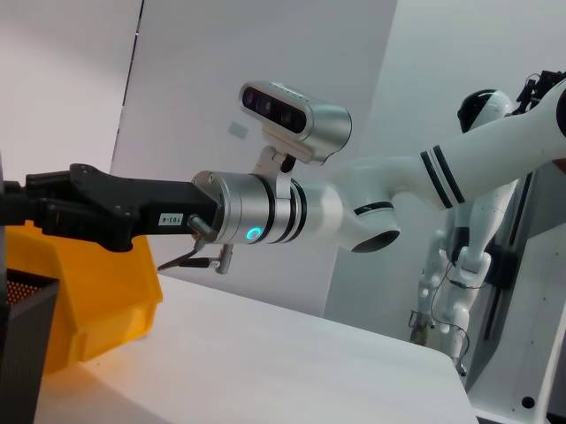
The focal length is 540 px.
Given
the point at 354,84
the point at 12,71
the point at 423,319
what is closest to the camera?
the point at 12,71

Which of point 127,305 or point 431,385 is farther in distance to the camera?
point 431,385

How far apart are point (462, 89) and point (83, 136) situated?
223.1cm

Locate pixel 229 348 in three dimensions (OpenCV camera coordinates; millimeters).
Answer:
(-55, 156, 624)

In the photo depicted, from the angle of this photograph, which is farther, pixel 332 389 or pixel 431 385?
pixel 431 385

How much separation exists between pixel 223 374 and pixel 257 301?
12.12 inches

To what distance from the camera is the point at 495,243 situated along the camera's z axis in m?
2.01

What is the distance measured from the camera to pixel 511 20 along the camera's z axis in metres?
2.56

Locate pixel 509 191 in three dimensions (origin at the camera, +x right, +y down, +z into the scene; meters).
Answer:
(0.791, -0.078, 1.847)

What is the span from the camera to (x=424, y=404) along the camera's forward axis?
590 mm

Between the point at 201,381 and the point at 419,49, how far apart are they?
8.033 feet

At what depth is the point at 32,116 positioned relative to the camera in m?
0.68

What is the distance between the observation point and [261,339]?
0.68 metres

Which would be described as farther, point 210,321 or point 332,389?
point 210,321

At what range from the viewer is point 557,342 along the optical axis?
1906mm

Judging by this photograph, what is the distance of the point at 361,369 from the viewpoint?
0.65m

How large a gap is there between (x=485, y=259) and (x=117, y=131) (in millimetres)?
1348

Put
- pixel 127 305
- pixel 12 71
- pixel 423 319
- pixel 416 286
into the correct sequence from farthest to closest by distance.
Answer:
pixel 416 286 > pixel 423 319 > pixel 12 71 > pixel 127 305

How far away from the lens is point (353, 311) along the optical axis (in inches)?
109.33

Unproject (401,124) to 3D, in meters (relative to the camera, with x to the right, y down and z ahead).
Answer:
(0.620, -0.444, 2.683)

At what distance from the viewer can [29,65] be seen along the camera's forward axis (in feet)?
2.15

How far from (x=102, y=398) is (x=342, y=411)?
225 millimetres

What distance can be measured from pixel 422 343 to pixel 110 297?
2.08 meters
